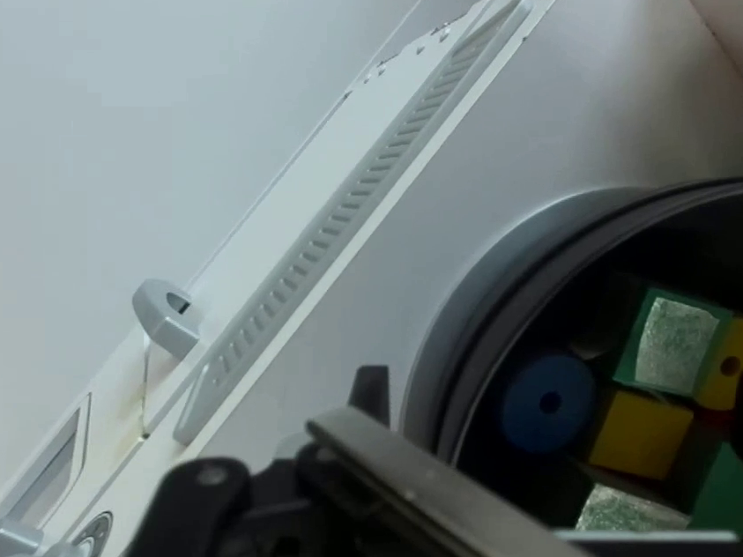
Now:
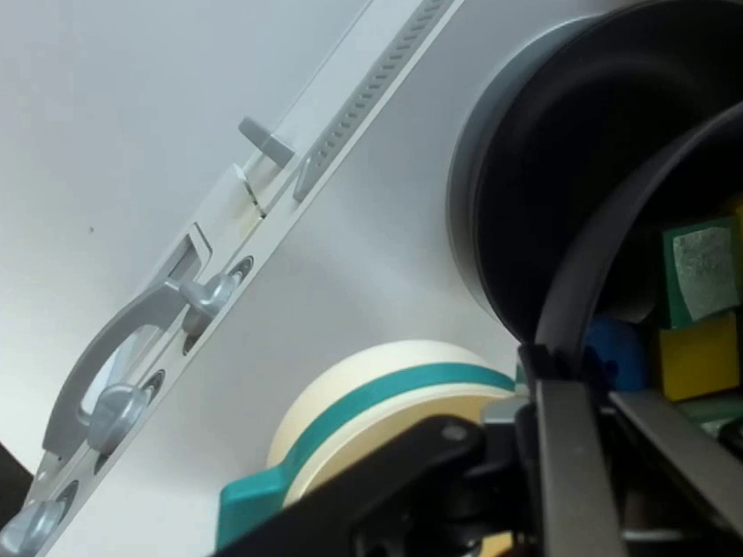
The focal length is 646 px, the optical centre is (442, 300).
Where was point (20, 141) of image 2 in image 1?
out of view
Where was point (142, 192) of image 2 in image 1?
[32, 350]
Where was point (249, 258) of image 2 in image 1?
[108, 517]
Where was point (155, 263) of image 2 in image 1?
[42, 437]
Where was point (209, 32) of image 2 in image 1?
[125, 167]
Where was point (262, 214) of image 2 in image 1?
[143, 433]
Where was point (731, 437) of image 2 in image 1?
on the gripper
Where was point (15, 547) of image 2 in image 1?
out of view
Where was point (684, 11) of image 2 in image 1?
[742, 193]
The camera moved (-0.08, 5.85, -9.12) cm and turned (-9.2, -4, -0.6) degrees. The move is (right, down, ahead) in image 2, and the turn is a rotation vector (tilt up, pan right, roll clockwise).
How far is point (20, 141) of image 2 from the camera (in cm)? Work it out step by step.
Same point in image 1: out of view, so can't triangulate
Depth ≈ 61.2 cm
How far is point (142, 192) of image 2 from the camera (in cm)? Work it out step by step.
Same point in image 1: (32, 350)
Lens distortion: small
With the camera's turn undone = (32, 350) rotated by (9.2, 4, 0.6) degrees = (92, 242)
Parallax in x = 92 - 142 = -50 px
Pixels from centre = 92 - 442 = -350 px
Depth = (focal length · move right - pixels from centre · move ahead) / parallax = (646 · (-0.08) - (-350) · (-9.12)) / (-50) = (-51.68 - 3192) / (-50) = -3243.68 / (-50) = 64.9 cm
